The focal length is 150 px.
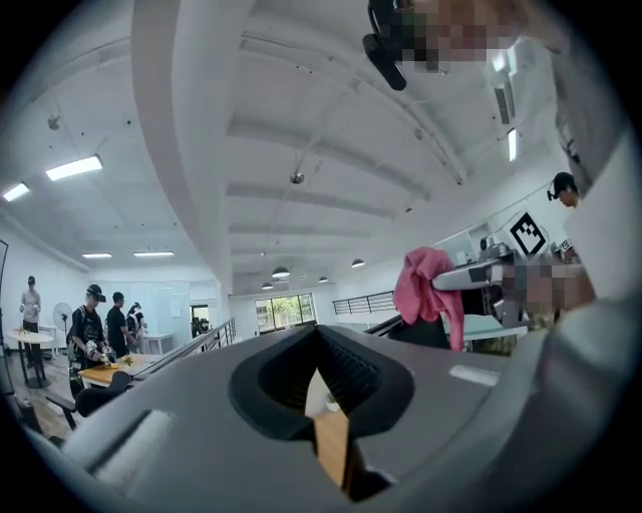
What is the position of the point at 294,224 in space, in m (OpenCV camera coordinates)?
(-0.701, -0.951, 4.858)

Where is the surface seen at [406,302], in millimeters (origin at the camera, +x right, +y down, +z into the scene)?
(143, 76, 211)

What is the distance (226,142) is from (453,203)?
6332 millimetres

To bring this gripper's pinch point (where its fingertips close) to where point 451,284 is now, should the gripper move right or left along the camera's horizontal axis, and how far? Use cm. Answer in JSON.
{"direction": "right", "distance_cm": 17.7}

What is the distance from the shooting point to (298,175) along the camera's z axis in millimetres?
1928

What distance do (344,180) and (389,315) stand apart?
538.8 cm

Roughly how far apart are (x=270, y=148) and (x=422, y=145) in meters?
2.774

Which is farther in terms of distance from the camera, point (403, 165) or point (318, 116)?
point (403, 165)

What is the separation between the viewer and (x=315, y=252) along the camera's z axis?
6.635m

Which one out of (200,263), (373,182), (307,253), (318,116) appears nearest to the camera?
(318,116)

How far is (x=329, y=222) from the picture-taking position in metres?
5.152

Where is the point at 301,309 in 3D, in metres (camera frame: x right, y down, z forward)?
(-0.651, 2.503, 6.581)

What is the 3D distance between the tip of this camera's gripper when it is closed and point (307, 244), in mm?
6049

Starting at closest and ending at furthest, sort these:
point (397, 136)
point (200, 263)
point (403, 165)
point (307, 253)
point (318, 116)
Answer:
point (318, 116), point (397, 136), point (403, 165), point (200, 263), point (307, 253)

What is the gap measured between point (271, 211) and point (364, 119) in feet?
9.885

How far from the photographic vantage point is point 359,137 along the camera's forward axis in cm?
224.0

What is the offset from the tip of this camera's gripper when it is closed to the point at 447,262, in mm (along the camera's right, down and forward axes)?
(191, -41, 75)

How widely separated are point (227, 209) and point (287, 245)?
2829 mm

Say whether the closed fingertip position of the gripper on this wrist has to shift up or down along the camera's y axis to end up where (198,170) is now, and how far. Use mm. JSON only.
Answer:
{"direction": "up", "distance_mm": 799}

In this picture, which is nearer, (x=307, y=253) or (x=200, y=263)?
(x=200, y=263)

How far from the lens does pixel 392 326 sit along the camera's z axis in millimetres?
857

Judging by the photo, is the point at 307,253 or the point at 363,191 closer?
the point at 363,191

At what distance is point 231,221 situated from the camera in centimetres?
387.9

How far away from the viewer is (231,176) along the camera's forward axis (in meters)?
2.604

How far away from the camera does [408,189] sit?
144.58 inches

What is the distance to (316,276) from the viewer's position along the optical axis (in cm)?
725.4

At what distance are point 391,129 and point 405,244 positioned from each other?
4.377 m
